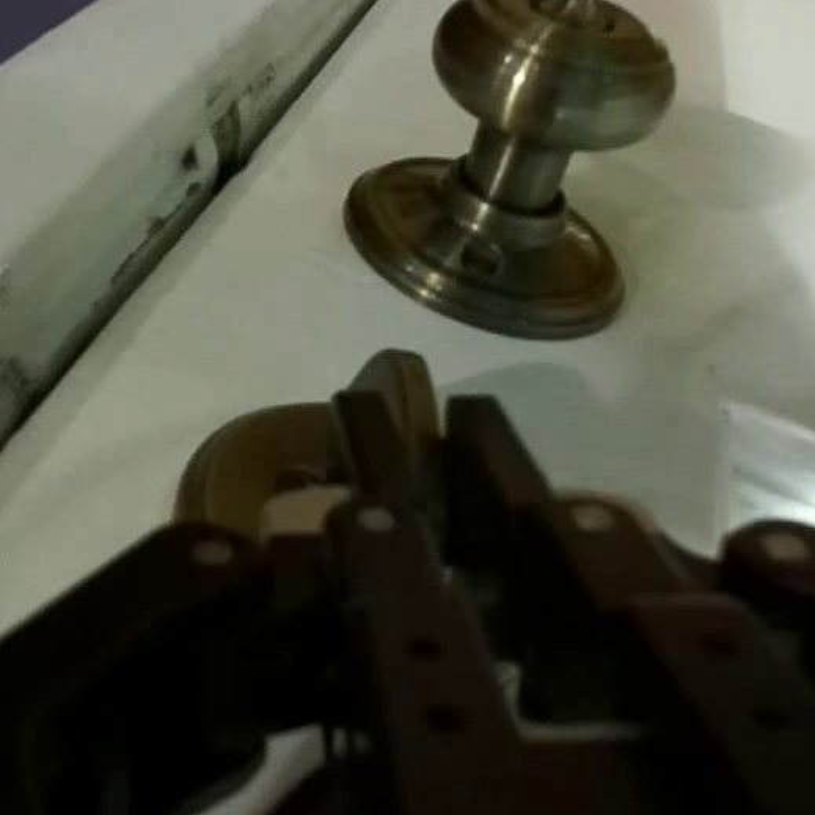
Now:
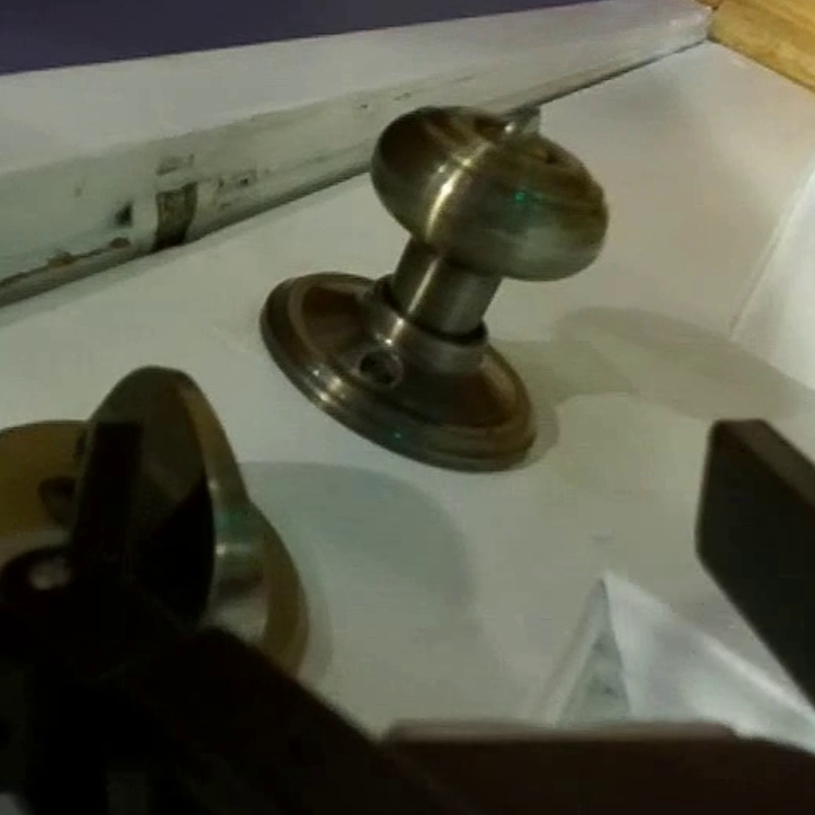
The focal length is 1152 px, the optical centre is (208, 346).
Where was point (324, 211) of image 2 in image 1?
[344, 84]
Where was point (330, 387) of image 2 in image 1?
[428, 282]
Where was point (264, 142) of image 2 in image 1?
[276, 33]
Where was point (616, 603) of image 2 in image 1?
[741, 425]
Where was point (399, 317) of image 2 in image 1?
[482, 202]
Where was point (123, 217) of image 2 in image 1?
[188, 160]
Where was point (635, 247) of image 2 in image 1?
hidden
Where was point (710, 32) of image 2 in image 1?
out of view
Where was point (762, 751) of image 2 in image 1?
on the gripper
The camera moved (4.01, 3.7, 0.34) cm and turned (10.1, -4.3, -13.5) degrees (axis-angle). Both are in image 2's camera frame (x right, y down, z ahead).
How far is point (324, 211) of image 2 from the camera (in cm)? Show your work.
In image 1: (344, 84)
Lens distortion: small
Without the rotation = (344, 84) rotated by (-10.1, 4.3, 13.5) degrees = (462, 336)
Disparity in x = 462 - 324 = 138 px
Pixels from centre = 462 - 208 = 254 px
Depth = (focal length × move right - pixels from centre × move ahead) / disparity = (1152 × 4.01 - 254 × 0.34) / 138 = (4619.52 - 86.36) / 138 = 4533.16 / 138 = 32.8 cm
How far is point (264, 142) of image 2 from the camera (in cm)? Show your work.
In image 1: (276, 33)
Lens distortion: small
Without the rotation = (276, 33) rotated by (-10.1, 4.3, 13.5) degrees = (406, 273)
Disparity in x = 406 - 264 = 142 px
Pixels from centre = 406 - 208 = 198 px
Depth = (focal length × move right - pixels from centre × move ahead) / disparity = (1152 × 4.01 - 198 × 0.34) / 142 = (4619.52 - 67.32) / 142 = 4552.2 / 142 = 32.1 cm
